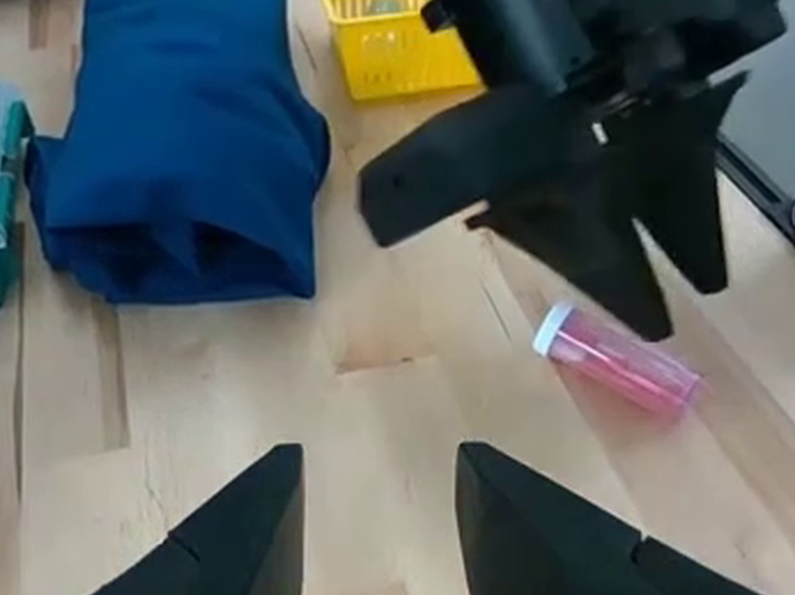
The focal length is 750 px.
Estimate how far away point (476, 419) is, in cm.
29.8
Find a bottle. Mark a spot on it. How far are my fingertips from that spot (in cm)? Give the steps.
Where the fingertips would meet: at (386, 470), depth: about 11.0 cm
Bottle: at (577, 341), depth: about 30.0 cm
Forward = object depth - fingertip depth = 30.0 - 11.0 = 19.0 cm
Right of the fingertips: about 9.5 cm
Down from the fingertips: about -1.9 cm
Total distance = sqrt(forward^2 + right^2 + down^2) = sqrt(19.0^2 + 9.5^2 + (-1.9)^2) = 21.3 cm
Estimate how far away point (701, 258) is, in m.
0.28
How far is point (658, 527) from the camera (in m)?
0.27
